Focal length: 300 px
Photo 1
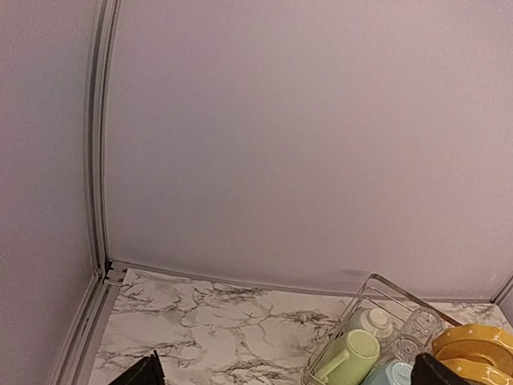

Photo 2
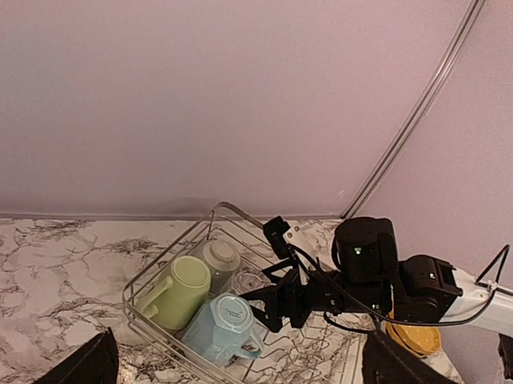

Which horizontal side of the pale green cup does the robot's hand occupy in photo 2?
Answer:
Right
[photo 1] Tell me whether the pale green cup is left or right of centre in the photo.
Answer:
Right
